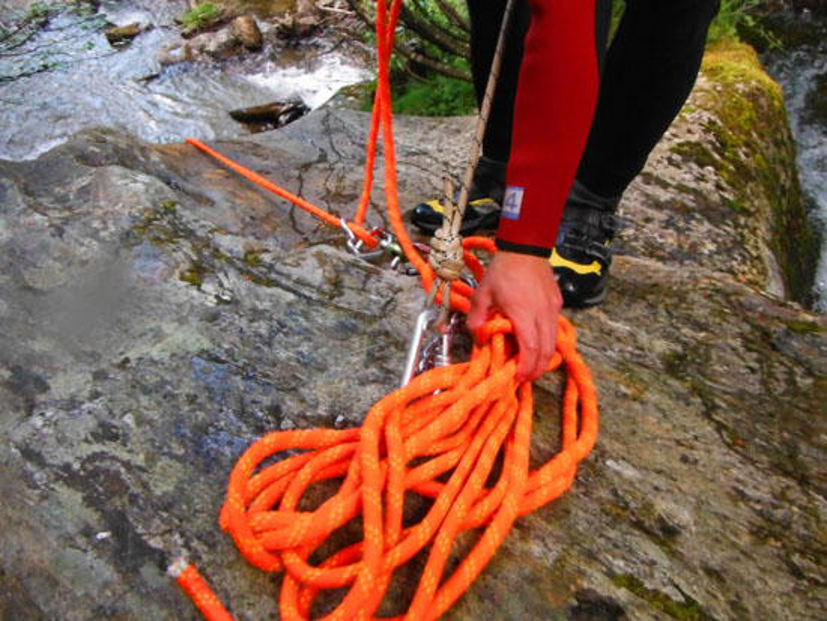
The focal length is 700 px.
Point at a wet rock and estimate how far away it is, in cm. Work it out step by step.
Location: (271, 115)
Edges: (235, 119), (308, 109)
Span in the image = √((308 − 235)² + (119 − 109)²) = 74 px
True span ≈ 35.0 cm
Distance = focal length × true span / span in the image = 700 × 35.0 / 74 = 331.1 cm
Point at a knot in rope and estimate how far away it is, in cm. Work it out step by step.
Location: (447, 254)
Edges: (442, 229), (450, 281)
Span in the image = √((450 − 442)² + (281 − 229)²) = 53 px
True span ≈ 6.8 cm
Distance = focal length × true span / span in the image = 700 × 6.8 / 53 = 89.8 cm
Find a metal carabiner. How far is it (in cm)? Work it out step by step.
Location: (417, 342)
Edges: (402, 385), (430, 307)
Span in the image = √((430 − 402)² + (385 − 307)²) = 83 px
True span ≈ 10.7 cm
Distance = focal length × true span / span in the image = 700 × 10.7 / 83 = 90.2 cm
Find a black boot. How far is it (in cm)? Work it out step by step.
Location: (584, 247)
Edges: (576, 307), (590, 191)
Span in the image = √((590 − 576)² + (307 − 191)²) = 117 px
True span ≈ 20.5 cm
Distance = focal length × true span / span in the image = 700 × 20.5 / 117 = 122.6 cm
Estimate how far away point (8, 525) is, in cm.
75.3
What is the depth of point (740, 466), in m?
0.917
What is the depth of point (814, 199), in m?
2.286
